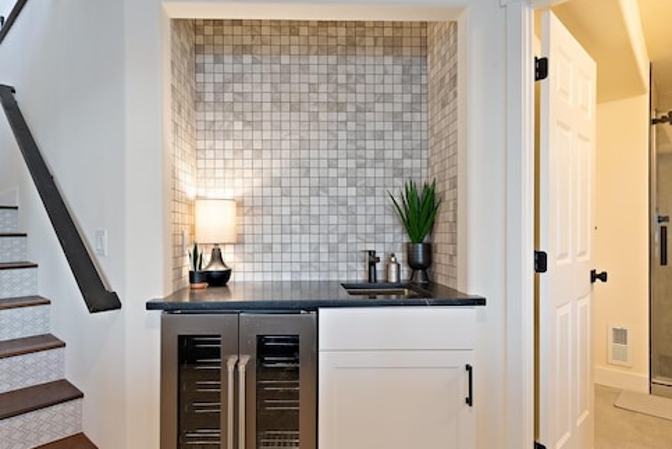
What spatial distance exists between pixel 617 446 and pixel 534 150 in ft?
5.91

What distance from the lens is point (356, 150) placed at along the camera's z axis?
2.29m

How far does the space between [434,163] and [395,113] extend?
0.39m

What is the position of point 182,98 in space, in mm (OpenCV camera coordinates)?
(-777, -638, 1930)

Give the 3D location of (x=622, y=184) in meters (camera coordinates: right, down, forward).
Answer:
(2.26, -0.32, 3.24)

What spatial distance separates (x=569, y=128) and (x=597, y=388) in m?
2.37

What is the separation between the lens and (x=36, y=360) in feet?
6.00

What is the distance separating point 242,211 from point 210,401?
103 cm

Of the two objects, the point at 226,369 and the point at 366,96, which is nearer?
the point at 226,369

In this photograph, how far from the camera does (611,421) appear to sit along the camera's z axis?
259 centimetres

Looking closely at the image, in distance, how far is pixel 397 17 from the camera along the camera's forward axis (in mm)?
1834

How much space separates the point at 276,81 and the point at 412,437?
6.32ft

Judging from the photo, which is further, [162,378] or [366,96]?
[366,96]

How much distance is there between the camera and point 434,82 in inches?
86.4

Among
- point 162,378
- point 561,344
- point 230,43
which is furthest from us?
point 230,43

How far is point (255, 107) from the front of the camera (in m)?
2.22

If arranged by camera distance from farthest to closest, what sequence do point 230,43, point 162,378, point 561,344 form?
point 230,43, point 561,344, point 162,378

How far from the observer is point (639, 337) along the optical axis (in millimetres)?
3147

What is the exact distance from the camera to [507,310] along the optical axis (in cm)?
169

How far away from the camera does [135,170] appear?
1.58 m

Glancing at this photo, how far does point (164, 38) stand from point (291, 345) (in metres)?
1.42

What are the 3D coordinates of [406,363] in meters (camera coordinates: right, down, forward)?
(0.29, 0.57, 1.60)

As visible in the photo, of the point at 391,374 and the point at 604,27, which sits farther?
the point at 604,27
